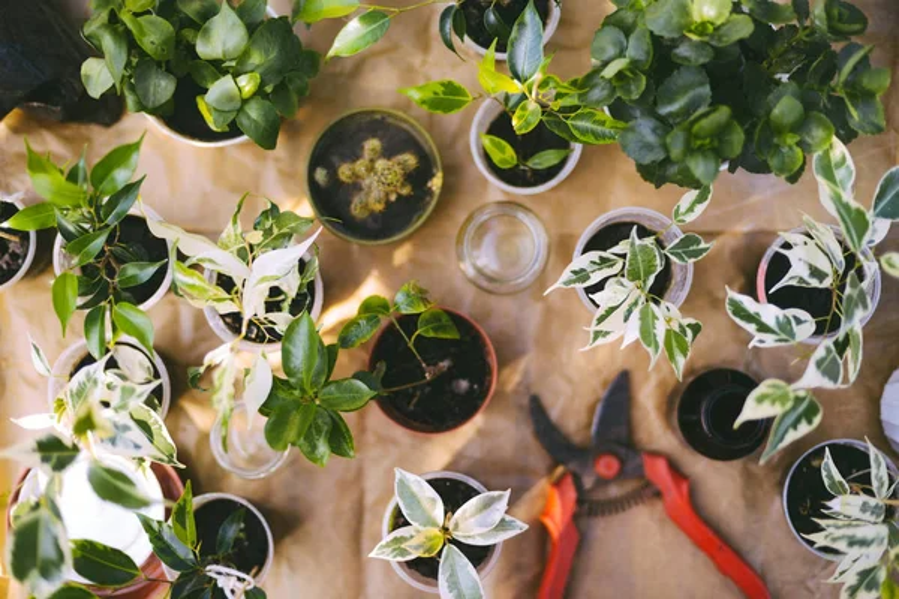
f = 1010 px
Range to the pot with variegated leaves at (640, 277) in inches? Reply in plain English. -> About 26.6 inches.
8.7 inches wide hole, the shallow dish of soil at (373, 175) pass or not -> yep
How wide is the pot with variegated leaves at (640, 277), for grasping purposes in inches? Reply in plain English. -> I'd put it at 3.4 inches.
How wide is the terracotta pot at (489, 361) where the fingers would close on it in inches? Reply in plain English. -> Something like 3.7 inches.
